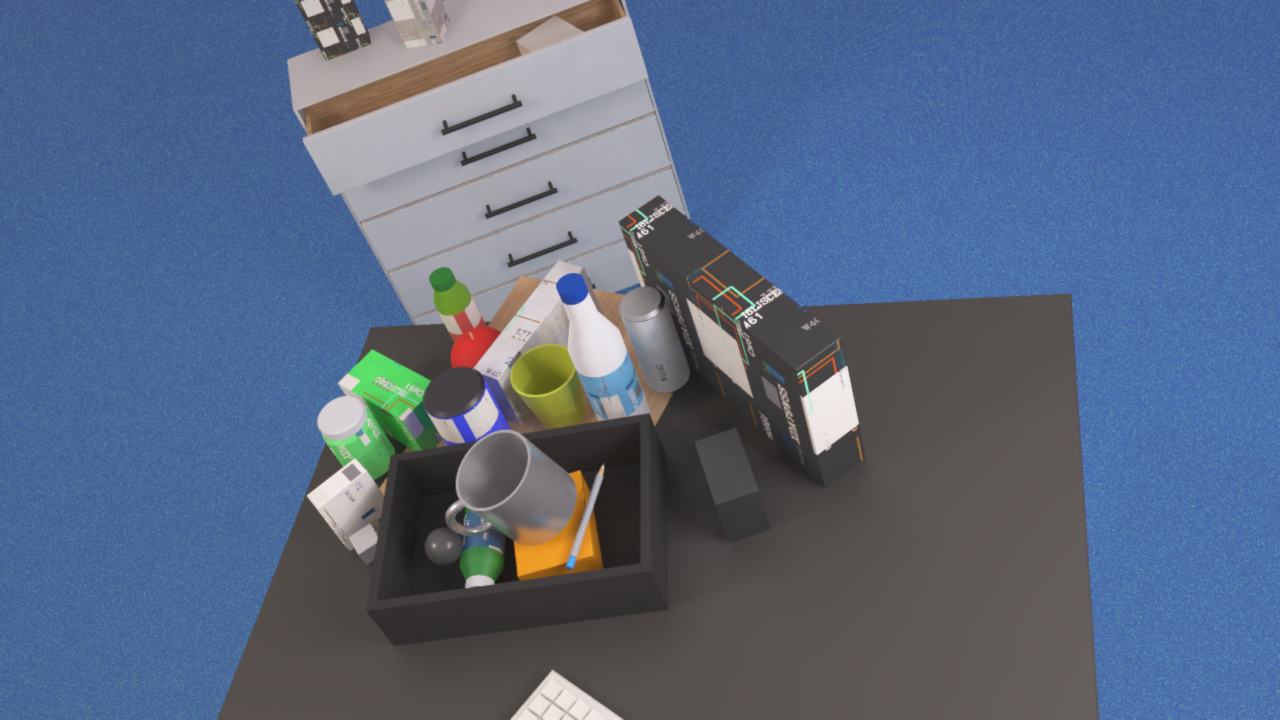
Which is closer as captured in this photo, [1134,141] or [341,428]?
[341,428]

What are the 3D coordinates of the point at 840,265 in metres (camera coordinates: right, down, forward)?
(0.428, -0.202, 2.734)

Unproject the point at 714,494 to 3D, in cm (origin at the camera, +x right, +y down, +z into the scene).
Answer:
(7.6, 13.7, 130.1)

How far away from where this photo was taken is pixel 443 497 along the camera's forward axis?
1477 millimetres

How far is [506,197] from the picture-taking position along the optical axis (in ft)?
8.495

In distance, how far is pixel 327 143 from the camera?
229.7 cm

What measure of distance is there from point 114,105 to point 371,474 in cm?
291.0

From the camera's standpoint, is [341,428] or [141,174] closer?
[341,428]

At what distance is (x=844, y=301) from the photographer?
8.739ft

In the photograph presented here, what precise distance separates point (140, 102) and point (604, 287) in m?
1.921

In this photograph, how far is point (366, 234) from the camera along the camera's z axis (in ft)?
8.460

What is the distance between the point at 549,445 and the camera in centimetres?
141.2

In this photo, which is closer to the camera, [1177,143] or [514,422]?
[514,422]

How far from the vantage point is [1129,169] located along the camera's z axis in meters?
2.707

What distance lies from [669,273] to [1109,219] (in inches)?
62.11

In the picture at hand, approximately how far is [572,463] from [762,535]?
0.236 metres

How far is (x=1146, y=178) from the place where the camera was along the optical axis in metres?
2.678
